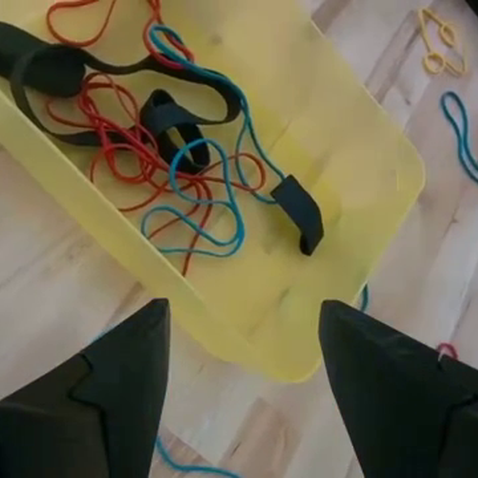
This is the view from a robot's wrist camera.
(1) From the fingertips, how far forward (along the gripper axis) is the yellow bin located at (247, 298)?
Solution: 0.153 metres
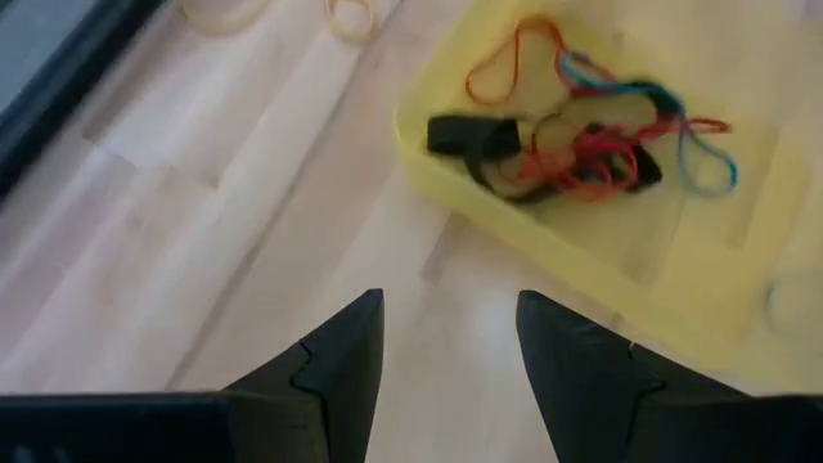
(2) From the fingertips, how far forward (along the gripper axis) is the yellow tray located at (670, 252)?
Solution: 0.143 metres
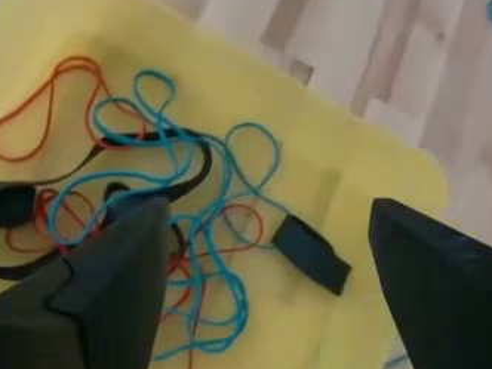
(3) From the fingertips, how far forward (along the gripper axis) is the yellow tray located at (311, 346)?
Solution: 0.124 metres
